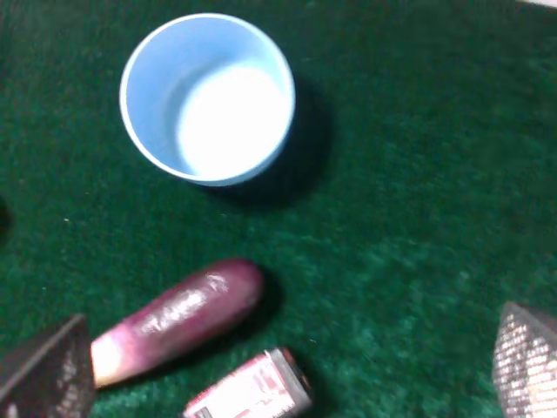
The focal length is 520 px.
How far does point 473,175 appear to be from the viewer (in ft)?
1.28

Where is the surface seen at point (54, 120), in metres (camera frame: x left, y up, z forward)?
(0.173, 0.071, 0.412)

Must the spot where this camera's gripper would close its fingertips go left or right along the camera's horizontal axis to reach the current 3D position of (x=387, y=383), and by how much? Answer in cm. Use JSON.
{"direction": "right", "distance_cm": 7.3}

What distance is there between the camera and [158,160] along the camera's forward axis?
347 mm

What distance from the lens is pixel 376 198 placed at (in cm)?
39.1

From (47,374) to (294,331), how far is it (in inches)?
11.63

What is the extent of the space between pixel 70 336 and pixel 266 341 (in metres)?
0.29

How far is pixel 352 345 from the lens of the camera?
0.38 metres

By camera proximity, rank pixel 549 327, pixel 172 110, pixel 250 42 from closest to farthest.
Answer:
pixel 549 327 < pixel 250 42 < pixel 172 110

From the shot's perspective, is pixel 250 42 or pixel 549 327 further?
pixel 250 42

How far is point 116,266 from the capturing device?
0.39m

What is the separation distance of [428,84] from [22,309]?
34.8cm

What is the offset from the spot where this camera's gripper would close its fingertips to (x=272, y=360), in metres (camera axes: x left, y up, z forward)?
(0.007, -0.064, 0.215)

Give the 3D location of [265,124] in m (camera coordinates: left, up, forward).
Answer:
(0.008, 0.068, 0.401)

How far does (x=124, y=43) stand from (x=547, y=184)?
1.115 ft

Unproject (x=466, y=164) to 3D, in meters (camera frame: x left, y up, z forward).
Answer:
(-0.141, 0.036, 0.392)

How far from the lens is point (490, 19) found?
408 millimetres

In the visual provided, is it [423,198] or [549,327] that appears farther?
[423,198]

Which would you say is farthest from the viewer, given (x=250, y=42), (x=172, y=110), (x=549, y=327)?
(x=172, y=110)

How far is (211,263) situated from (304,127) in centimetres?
12.5

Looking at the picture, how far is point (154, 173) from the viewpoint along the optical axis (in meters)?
0.40

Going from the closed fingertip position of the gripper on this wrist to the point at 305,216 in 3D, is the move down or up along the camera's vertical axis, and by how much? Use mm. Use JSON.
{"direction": "up", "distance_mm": 28}

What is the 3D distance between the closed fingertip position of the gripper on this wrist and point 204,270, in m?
0.24

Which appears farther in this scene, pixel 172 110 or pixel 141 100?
pixel 172 110

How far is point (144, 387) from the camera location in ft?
1.24

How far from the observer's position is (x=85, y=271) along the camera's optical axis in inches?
15.44

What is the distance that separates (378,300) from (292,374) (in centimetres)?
8.8
